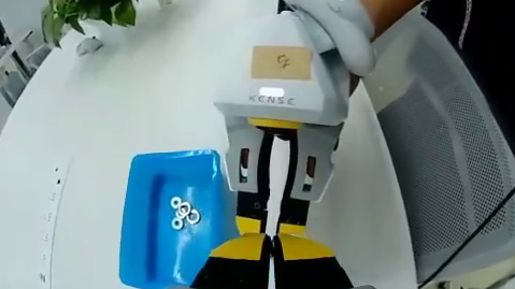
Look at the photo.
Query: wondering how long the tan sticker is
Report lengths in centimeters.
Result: Roughly 2.5 centimetres.
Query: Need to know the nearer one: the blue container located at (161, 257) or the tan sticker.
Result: The tan sticker.
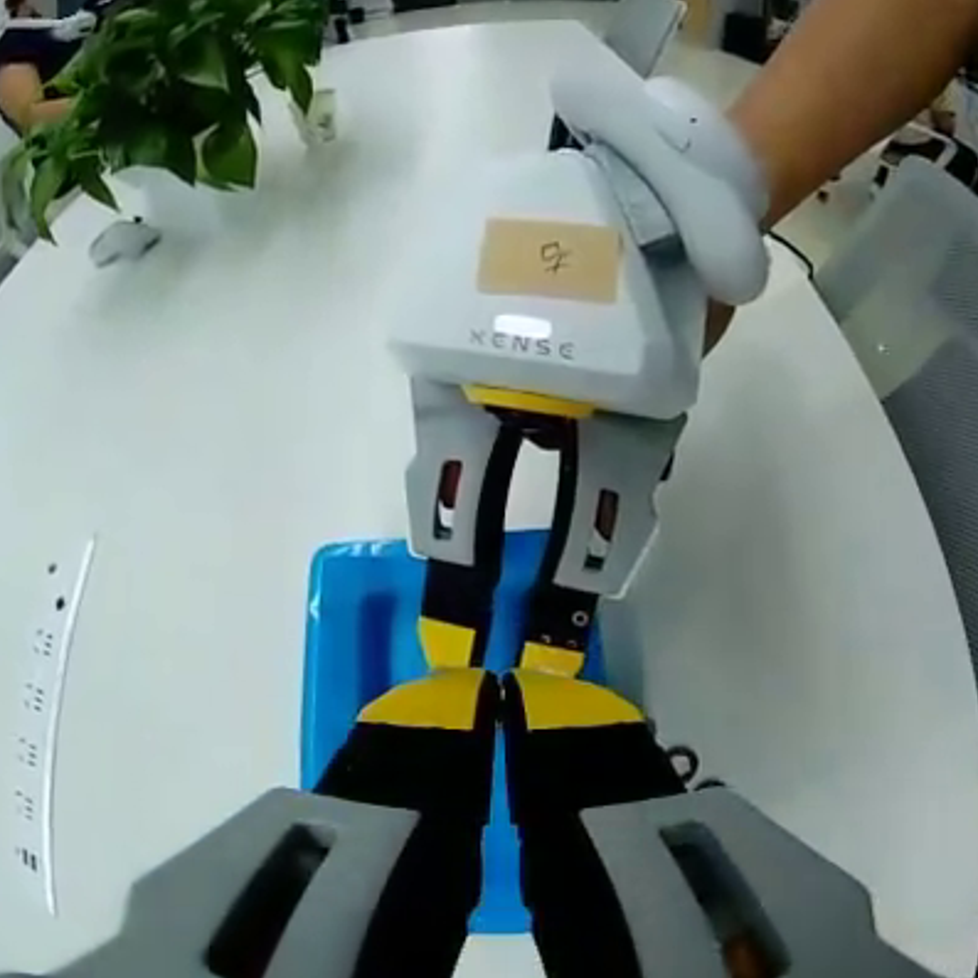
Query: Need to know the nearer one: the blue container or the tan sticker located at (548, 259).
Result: The tan sticker.
